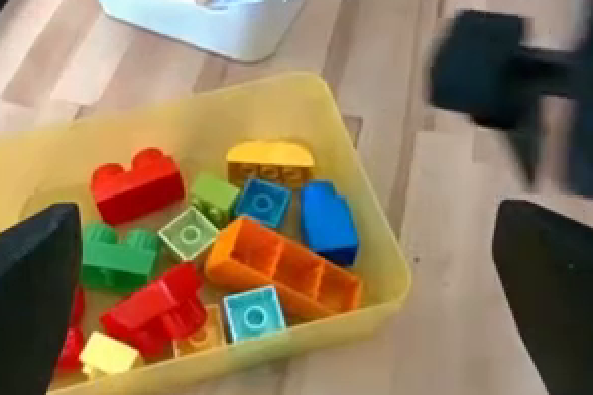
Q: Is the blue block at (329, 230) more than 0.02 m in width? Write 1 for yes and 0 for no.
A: 1
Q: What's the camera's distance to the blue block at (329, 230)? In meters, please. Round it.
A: 0.44
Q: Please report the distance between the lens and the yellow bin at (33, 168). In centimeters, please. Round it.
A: 48
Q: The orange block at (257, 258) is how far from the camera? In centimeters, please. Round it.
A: 42
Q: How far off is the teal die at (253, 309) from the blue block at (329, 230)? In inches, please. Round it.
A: 3
